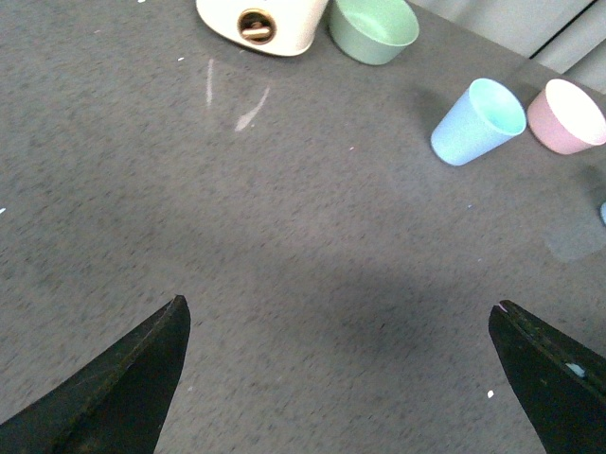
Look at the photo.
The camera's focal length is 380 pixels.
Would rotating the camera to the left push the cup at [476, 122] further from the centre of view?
yes

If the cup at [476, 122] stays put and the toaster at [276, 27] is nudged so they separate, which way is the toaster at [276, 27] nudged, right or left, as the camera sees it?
left

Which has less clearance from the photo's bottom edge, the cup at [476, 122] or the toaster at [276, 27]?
the cup

